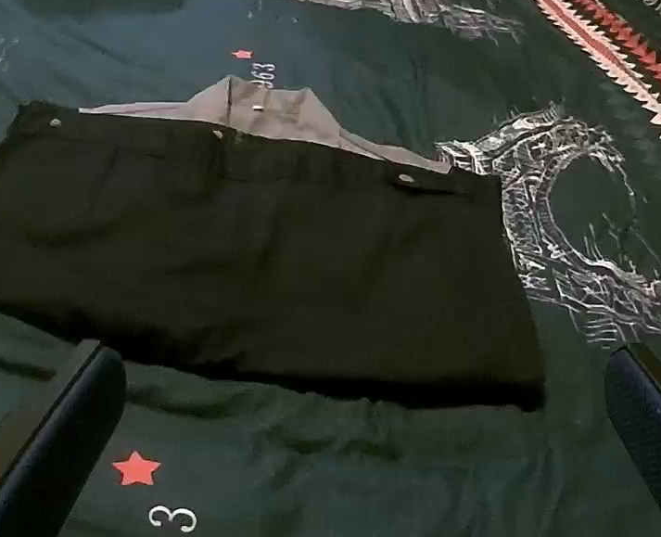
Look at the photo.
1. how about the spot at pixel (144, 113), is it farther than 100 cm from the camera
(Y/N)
N
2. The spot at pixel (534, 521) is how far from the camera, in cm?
approx. 31.3 cm
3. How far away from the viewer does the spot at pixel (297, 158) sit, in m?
approx. 0.529 m
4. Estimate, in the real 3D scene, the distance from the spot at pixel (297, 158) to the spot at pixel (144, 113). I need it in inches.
approx. 7.3 in
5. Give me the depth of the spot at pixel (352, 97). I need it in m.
approx. 0.644 m
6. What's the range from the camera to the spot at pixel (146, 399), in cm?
approx. 35.9 cm
